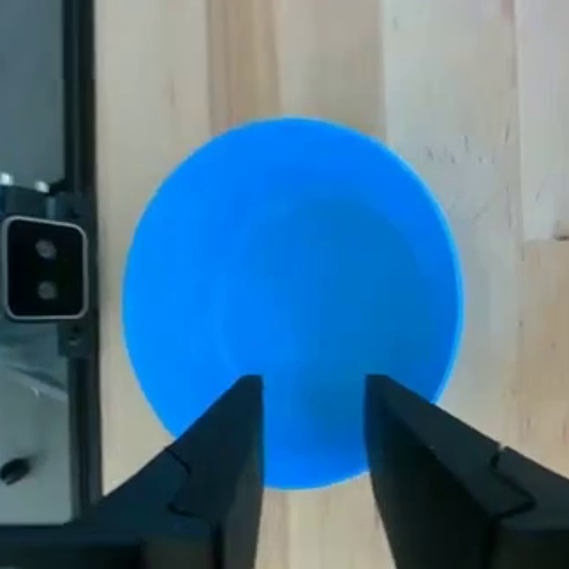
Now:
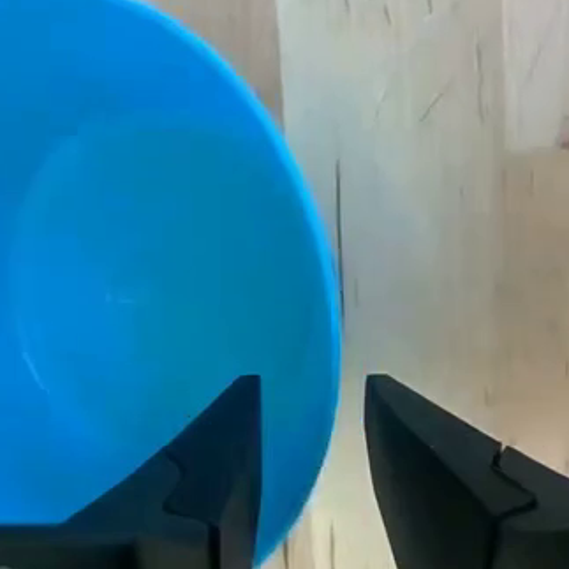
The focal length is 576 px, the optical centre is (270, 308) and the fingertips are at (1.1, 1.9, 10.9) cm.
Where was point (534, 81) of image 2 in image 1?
[539, 202]
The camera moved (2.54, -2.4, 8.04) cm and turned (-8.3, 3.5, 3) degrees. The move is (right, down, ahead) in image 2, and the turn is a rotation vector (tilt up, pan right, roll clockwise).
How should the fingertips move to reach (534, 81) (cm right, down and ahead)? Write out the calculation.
Match in image 1: (539, 202)
Lens distortion: small
With the camera's turn undone = (539, 202) rotated by (8.3, -3.5, -3) degrees = (499, 103)
Parallax in x = 499 - 534 = -35 px
Pixels from centre = 499 - 270 = 229 px
Depth = (focal length * move right - pixels from centre * move ahead) / parallax = (576 * 2.54 - 229 * 8.04) / (-35) = (1463.04 - 1841.16) / (-35) = -378.12 / (-35) = 10.8 cm
Right of the camera = (x - centre x) * depth / focal length = (534 - 270) * 10.8 / 576 = 5.0 cm
Down from the camera = (y - centre y) * depth / focal length = (81 - 308) * 10.8 / 576 = -4.3 cm
From the fingertips = (right, down, depth) - fingertips = (5.0, -4.3, 10.8) - (1.1, 1.9, 10.9) = (3.9, -6.2, -0.1) cm
Would closing now pinch that exact spot? no
